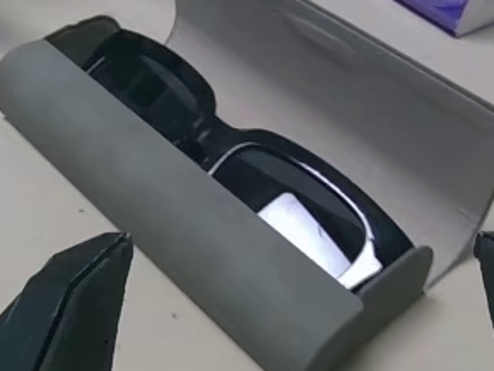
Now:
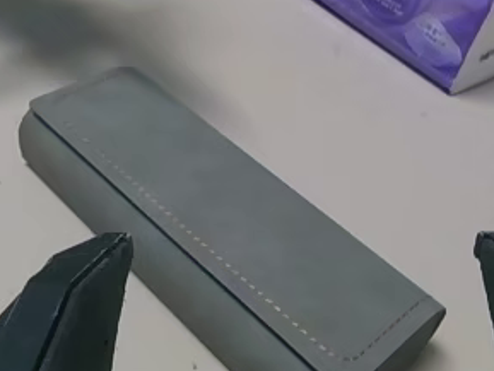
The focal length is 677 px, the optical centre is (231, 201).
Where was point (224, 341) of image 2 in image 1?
[204, 287]
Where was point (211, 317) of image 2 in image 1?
[189, 263]
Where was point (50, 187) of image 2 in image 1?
[28, 139]
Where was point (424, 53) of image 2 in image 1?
out of view
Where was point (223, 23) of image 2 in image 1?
out of view
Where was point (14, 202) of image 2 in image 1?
out of view
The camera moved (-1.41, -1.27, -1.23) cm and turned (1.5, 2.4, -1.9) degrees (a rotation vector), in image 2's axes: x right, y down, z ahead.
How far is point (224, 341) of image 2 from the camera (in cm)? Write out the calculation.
Match in image 1: (204, 287)
Lens distortion: small
Without the rotation = (204, 287) rotated by (-1.5, -2.4, 1.9) degrees = (172, 304)
Shift in x = 172 - 224 = -52 px
Pixels from centre = 172 - 231 = -59 px
Depth = (focal length · move right - pixels from centre · move ahead) / shift = (677 · (-1.41) - (-59) · (-1.23)) / (-52) = (-954.57 - 72.57) / (-52) = -1027.14 / (-52) = 19.8 cm
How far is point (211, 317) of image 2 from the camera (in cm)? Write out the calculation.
Match in image 1: (189, 263)
Lens distortion: small
Without the rotation = (189, 263) rotated by (-1.5, -2.4, 1.9) degrees = (158, 279)
Shift in x = 158 - 211 = -53 px
Pixels from centre = 158 - 231 = -73 px
Depth = (focal length · move right - pixels from centre · move ahead) / shift = (677 · (-1.41) - (-73) · (-1.23)) / (-53) = (-954.57 - 89.79) / (-53) = -1044.36 / (-53) = 19.7 cm
